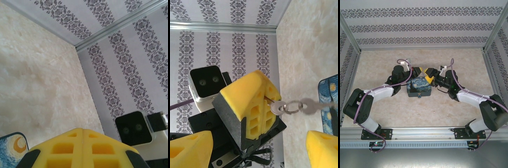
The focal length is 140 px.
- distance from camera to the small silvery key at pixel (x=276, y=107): 11.2cm
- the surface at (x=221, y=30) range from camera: 75.8cm
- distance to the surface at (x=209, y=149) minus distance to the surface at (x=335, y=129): -10.8cm
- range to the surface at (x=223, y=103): 12.5cm
